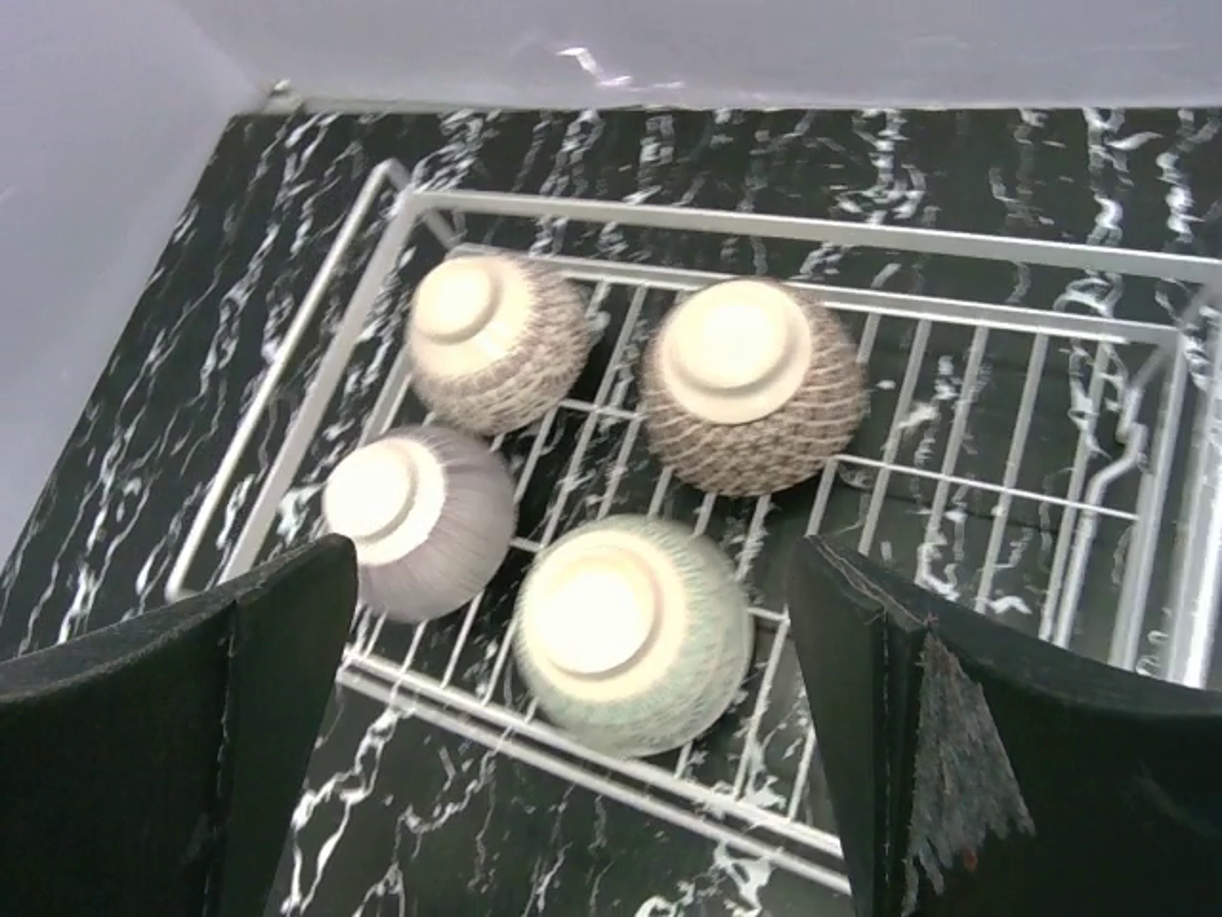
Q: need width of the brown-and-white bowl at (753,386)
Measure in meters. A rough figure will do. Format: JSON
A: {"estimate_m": 0.11}
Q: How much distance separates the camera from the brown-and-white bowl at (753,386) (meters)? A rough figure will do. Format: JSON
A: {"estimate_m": 0.33}
